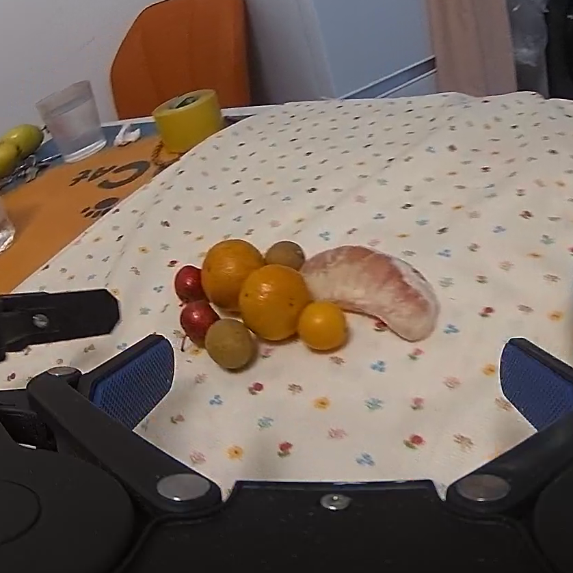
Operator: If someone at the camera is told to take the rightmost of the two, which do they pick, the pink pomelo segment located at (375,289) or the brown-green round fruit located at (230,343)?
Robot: the pink pomelo segment
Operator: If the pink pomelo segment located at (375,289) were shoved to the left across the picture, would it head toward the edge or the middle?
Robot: the middle
